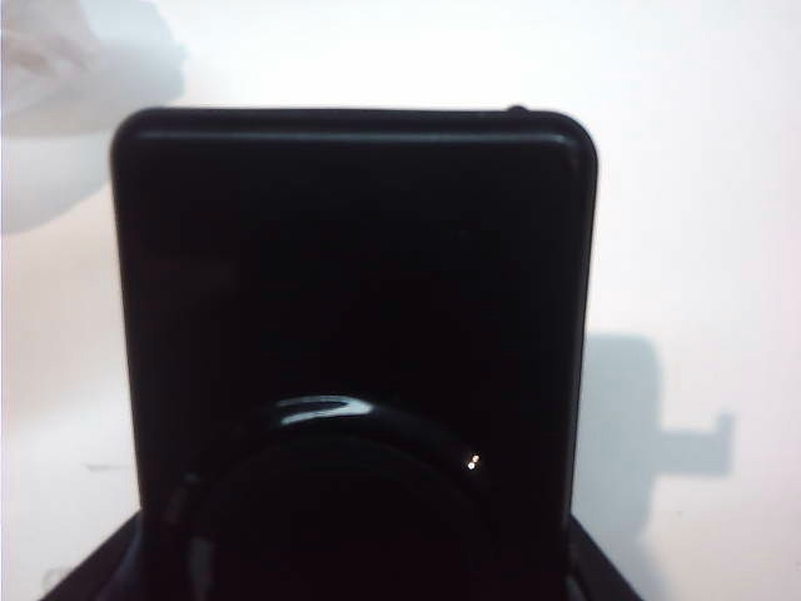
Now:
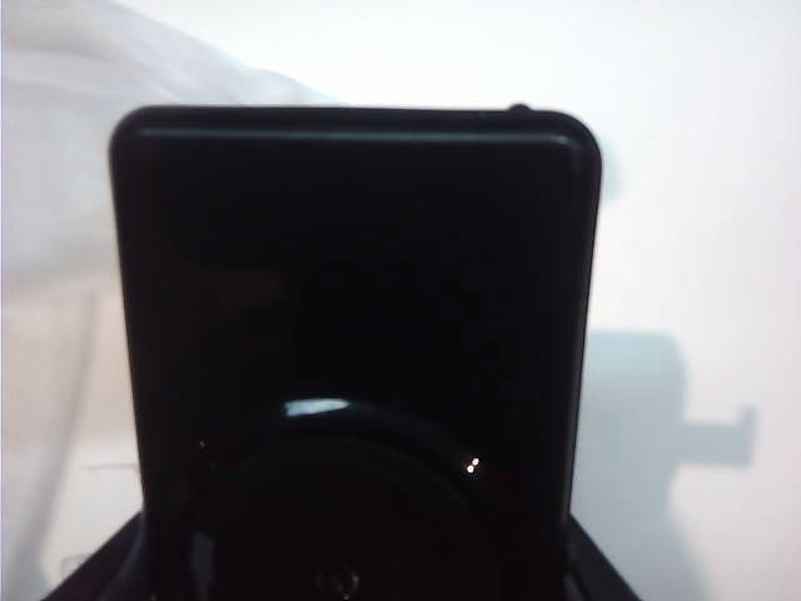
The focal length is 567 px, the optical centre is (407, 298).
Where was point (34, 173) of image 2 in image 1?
out of view
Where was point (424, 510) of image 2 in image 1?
moved
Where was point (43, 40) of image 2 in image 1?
out of view
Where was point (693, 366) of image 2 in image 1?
[666, 370]
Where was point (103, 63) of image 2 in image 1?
out of view
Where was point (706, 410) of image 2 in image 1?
[682, 415]
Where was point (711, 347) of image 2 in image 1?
[682, 349]
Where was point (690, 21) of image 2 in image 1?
out of view
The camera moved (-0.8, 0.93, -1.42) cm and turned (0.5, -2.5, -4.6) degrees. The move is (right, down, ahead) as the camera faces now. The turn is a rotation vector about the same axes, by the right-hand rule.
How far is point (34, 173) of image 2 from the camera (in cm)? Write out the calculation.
Same point in image 1: out of view, so can't triangulate
Depth ≈ 23.7 cm
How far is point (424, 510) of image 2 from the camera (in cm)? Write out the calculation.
Same point in image 1: it moved, so can't triangulate
Depth ≈ 8.7 cm
